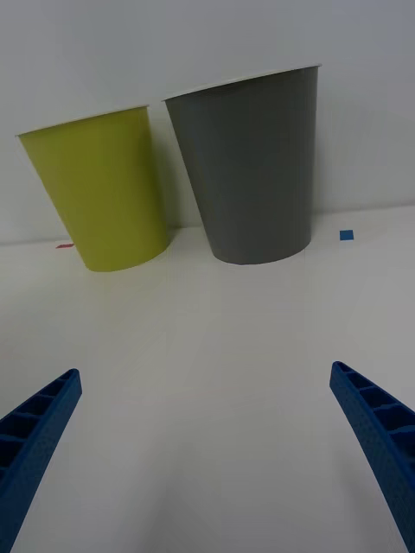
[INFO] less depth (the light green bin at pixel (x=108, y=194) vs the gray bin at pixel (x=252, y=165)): the gray bin
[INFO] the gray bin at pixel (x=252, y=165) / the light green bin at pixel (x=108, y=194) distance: 21.7cm
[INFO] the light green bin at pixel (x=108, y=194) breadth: 17.2cm
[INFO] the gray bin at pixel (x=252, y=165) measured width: 17.1cm
